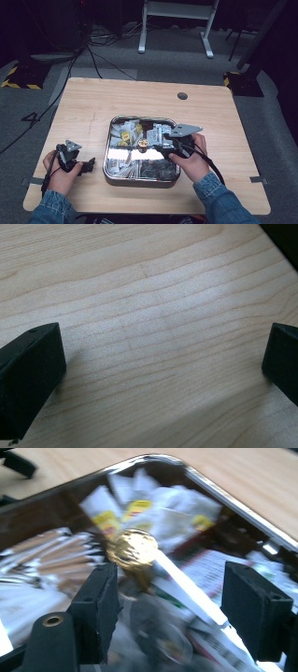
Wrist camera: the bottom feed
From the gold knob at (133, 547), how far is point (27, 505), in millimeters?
About 131 millimeters.
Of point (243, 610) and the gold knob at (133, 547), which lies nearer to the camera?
The nearer one is point (243, 610).
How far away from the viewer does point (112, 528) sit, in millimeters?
Somewhere near 225 millimeters.
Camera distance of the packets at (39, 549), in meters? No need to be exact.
0.20 meters, roughly.
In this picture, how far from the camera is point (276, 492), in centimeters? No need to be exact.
It's roughly 32 centimeters from the lens.
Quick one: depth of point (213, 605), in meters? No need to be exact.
Its depth is about 0.16 meters.
